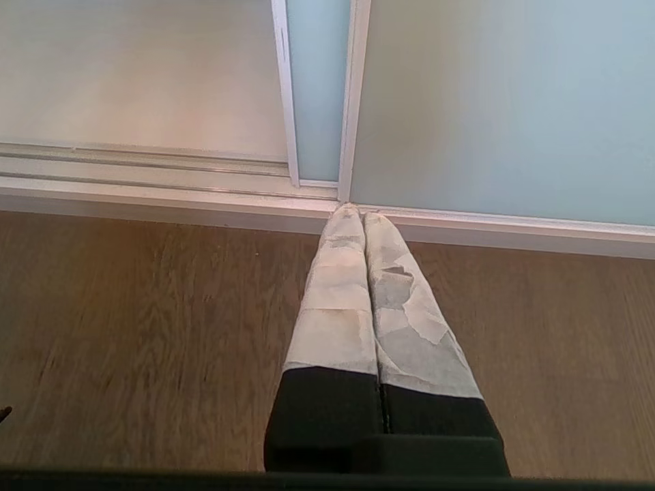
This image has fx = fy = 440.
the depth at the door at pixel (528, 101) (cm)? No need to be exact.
Close to 51 centimetres.
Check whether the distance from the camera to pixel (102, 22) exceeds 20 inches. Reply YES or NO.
YES
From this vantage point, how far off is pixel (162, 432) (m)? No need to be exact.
Around 0.66 metres.
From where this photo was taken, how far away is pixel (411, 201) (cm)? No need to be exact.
It's roughly 72 centimetres from the lens.
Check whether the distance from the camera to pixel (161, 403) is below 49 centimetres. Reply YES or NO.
NO
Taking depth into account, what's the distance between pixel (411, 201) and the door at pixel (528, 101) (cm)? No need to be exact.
25 centimetres
